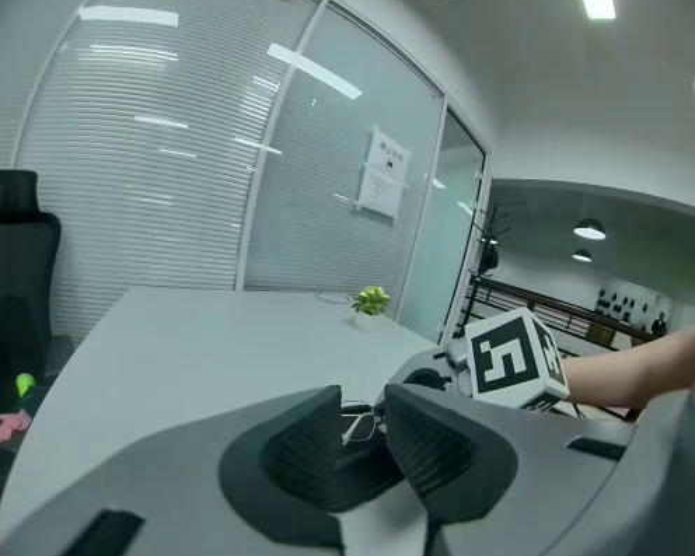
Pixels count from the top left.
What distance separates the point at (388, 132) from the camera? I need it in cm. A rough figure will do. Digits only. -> 106
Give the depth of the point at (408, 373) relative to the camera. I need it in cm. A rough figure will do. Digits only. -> 22
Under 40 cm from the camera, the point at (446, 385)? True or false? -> true
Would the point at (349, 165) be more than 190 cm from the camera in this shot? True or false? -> false
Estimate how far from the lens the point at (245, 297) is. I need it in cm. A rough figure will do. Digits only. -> 78
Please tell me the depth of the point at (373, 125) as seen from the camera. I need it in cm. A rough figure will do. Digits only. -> 100
